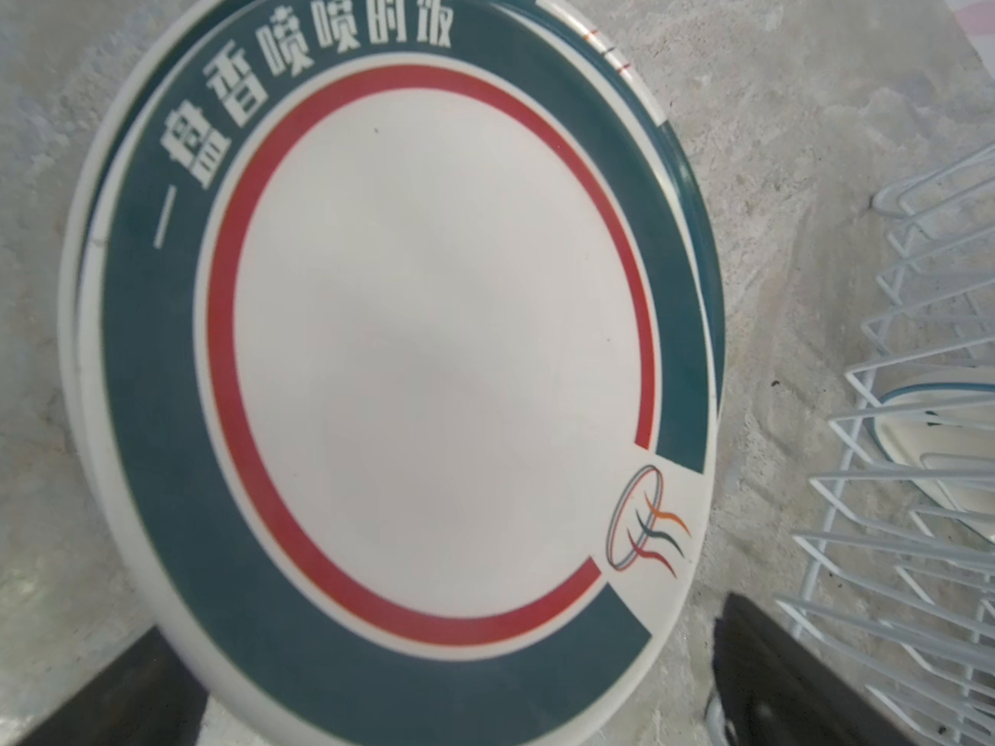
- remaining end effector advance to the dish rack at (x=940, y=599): 14 cm.
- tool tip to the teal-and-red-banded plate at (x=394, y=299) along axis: 6 cm.
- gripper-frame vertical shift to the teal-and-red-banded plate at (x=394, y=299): 3 cm up.
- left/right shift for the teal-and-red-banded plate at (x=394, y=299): 2 cm left.
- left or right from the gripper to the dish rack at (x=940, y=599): Right.
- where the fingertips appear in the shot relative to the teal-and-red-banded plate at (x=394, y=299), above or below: Below.
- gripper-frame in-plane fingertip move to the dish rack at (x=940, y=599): 28 cm right, 18 cm down.
